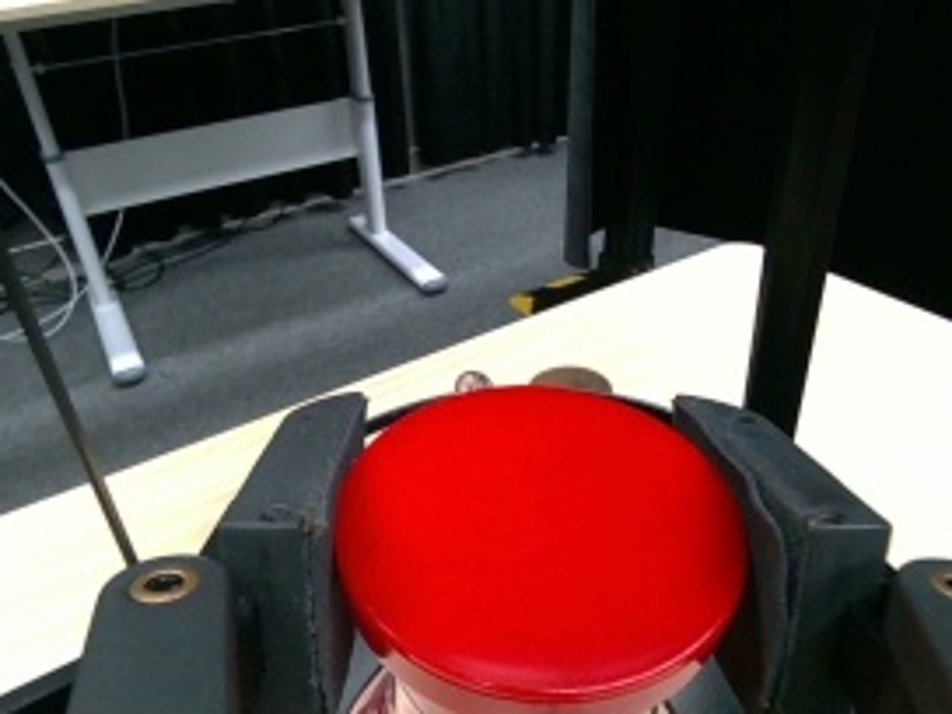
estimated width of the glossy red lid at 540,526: 4.3 cm.
